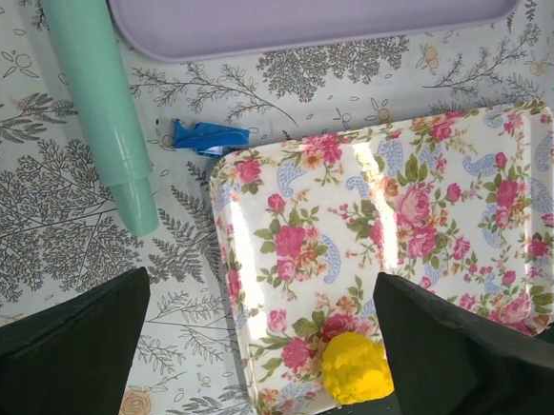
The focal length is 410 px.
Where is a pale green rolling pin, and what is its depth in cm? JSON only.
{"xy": [80, 24], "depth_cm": 22.0}
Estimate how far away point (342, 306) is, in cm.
32.9
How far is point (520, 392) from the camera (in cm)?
6.6
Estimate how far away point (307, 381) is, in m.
0.333
